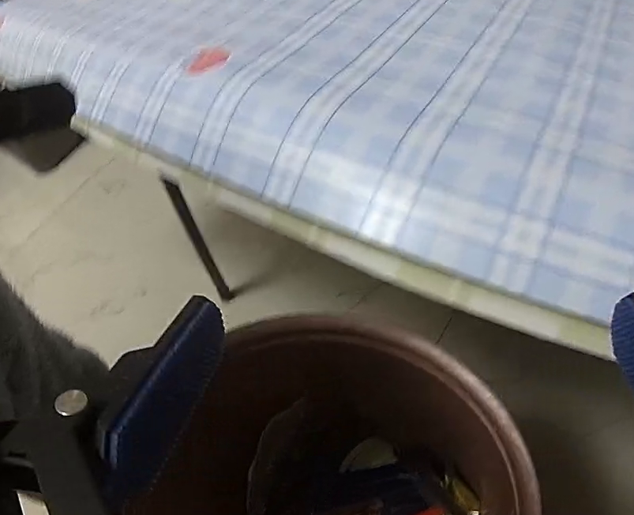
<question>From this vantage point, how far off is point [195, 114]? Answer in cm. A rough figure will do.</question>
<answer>24</answer>
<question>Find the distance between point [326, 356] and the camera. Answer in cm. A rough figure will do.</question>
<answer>34</answer>
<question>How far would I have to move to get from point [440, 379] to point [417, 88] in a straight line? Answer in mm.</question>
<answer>180</answer>
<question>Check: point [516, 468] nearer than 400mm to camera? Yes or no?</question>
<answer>yes</answer>
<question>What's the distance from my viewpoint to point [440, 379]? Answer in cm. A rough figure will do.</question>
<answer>29</answer>
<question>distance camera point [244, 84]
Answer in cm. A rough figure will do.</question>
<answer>23</answer>
